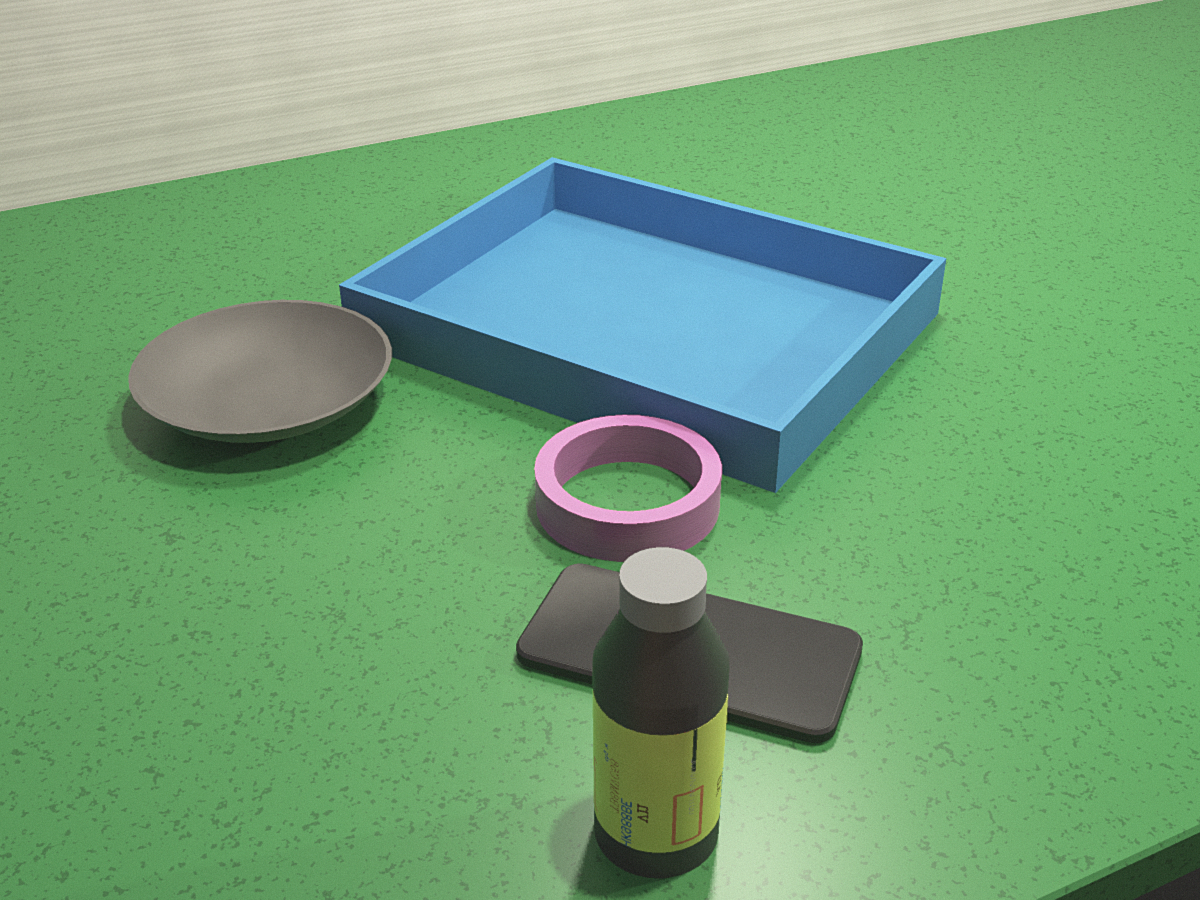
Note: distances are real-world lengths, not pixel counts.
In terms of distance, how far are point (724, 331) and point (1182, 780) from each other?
1.304ft

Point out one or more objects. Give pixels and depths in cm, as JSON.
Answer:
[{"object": "tray", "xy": [654, 311], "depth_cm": 89.4}, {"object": "bottle", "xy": [659, 719], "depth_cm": 48.8}]

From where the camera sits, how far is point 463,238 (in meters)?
0.934

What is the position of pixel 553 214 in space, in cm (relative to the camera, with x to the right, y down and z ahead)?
(-3.3, -16.9, 101.2)

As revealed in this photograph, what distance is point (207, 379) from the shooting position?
0.825 m

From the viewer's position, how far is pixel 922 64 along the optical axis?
127.5 cm

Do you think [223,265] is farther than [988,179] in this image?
No

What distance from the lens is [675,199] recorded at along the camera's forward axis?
95.8 cm

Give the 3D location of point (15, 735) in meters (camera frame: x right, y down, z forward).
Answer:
(-0.249, 0.121, 0.599)

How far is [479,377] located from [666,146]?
382 millimetres

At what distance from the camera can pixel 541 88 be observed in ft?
3.839

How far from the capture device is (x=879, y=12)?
1.281m

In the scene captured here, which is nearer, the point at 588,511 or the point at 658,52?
the point at 588,511

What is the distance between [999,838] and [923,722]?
65 mm

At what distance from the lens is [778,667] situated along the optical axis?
619 millimetres

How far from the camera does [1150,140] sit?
44.39 inches

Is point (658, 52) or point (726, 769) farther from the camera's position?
point (658, 52)

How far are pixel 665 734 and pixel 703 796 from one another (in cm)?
4.1
